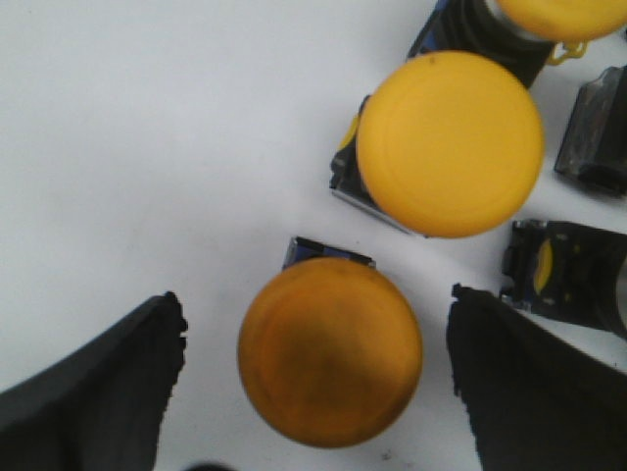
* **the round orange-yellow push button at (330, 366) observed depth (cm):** 9.7
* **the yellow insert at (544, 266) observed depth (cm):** 13.9
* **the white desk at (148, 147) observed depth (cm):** 17.3
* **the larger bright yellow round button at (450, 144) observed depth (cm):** 9.9
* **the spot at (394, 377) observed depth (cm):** 9.8
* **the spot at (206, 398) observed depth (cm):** 17.1
